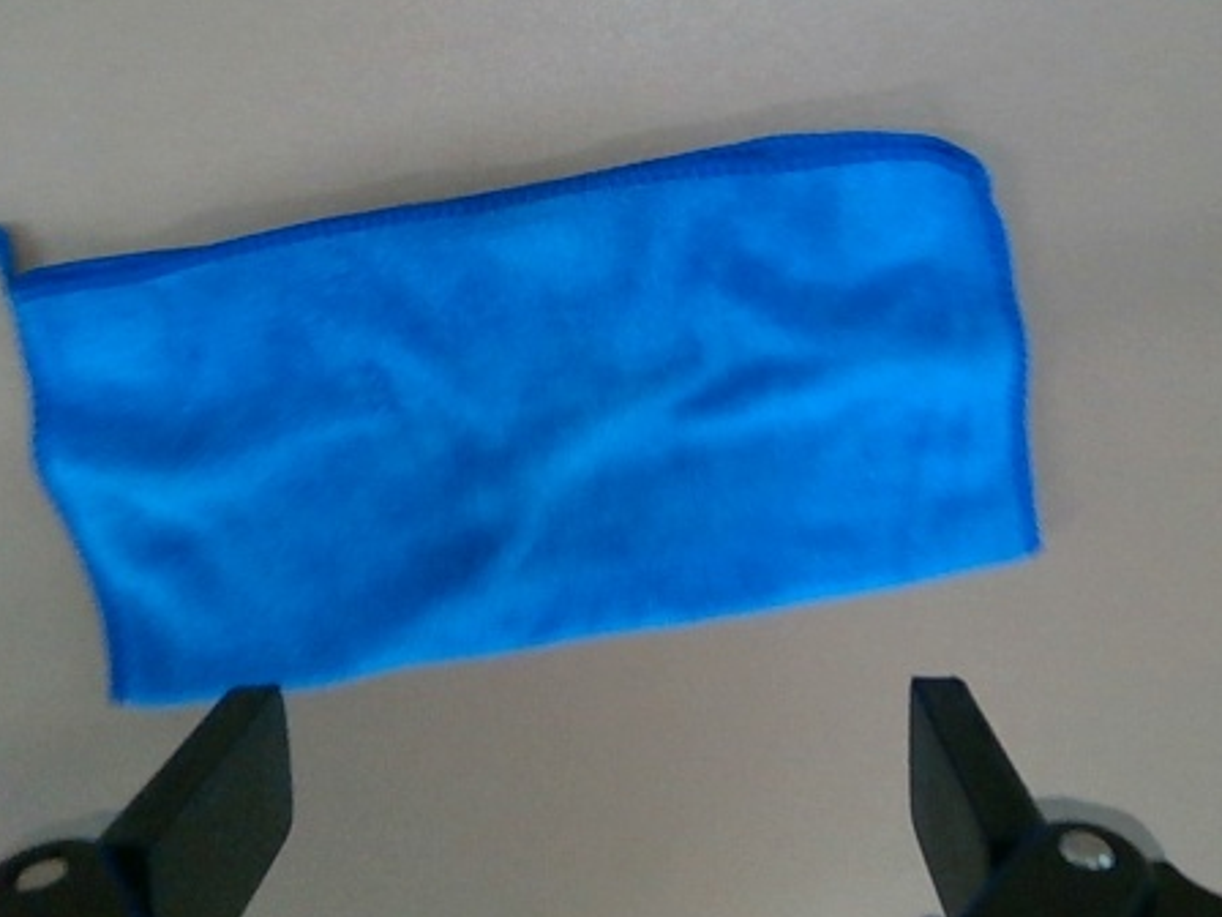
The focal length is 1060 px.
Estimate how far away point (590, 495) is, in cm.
33.1
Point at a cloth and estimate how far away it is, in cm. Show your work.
Position in the image: (696, 386)
Edge pixels: (40, 468), (1023, 357)
Apparent span = √((1023 − 40)² + (468 − 357)²) = 989 px
Real span ≈ 30.2 cm
Distance from the camera = focal length × real span ÷ apparent span = 1060 × 30.2 ÷ 989 = 32.4 cm
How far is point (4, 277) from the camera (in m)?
0.307
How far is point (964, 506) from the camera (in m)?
0.332
